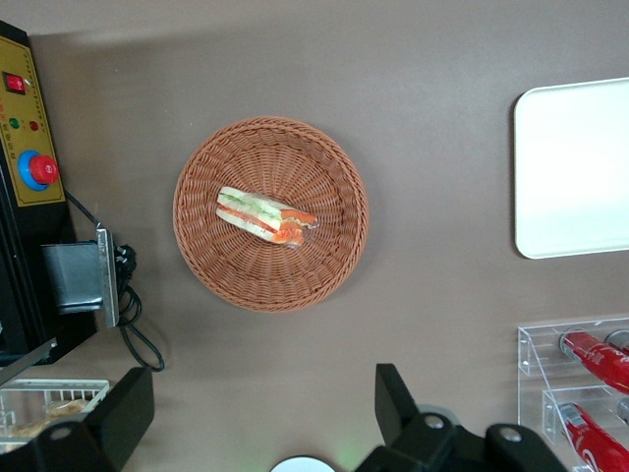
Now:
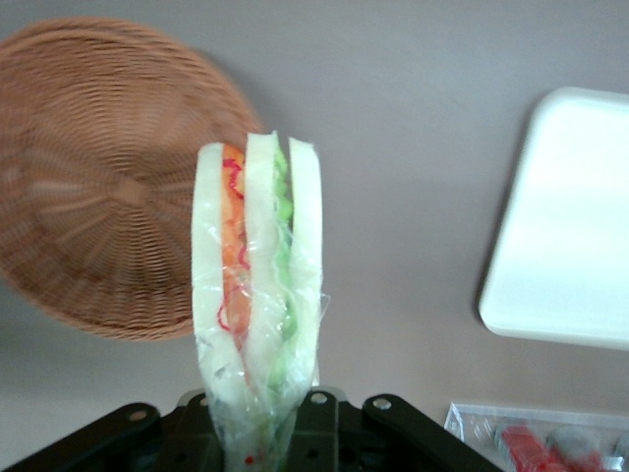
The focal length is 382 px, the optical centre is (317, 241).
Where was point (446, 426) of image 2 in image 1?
[520, 348]
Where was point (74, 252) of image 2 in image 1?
[239, 264]
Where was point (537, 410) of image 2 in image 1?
[588, 320]
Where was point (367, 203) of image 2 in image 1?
[421, 191]
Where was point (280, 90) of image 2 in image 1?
[352, 134]
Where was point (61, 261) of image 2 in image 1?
[233, 271]
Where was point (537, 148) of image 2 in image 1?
[525, 130]
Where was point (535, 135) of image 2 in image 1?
[520, 121]
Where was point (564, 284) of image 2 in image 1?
[576, 217]
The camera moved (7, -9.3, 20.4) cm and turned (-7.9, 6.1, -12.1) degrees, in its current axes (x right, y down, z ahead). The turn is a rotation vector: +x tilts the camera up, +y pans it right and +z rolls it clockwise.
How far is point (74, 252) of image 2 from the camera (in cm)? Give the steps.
In image 1: (239, 264)
Lens distortion: small
Corrected for the turn = (239, 264) rotated by (7.9, -6.1, 12.1) degrees = (198, 190)
Shift in x = 198 − 74 = 124 px
Pixels from centre = 198 − 317 = -119 px
Depth = (focal length × move right − pixels from centre × move ahead) / shift = (382 × 7 − (-119) × 20.4) / 124 = (2674 − (-2427.6)) / 124 = 5101.6 / 124 = 41.1 cm
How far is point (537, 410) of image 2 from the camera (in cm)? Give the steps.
In image 1: (588, 320)
Lens distortion: small
Corrected for the turn = (588, 320) rotated by (7.9, -6.1, 12.1) degrees = (510, 309)
Shift in y = 309 − 410 = -101 px
Pixels from centre = 309 − 241 = 68 px
Depth = (focal length × move down − pixels from centre × move ahead) / shift = (382 × (-9.3) − 68 × 20.4) / (-101) = (-3552.6 − 1387.2) / (-101) = -4939.8 / (-101) = 48.9 cm
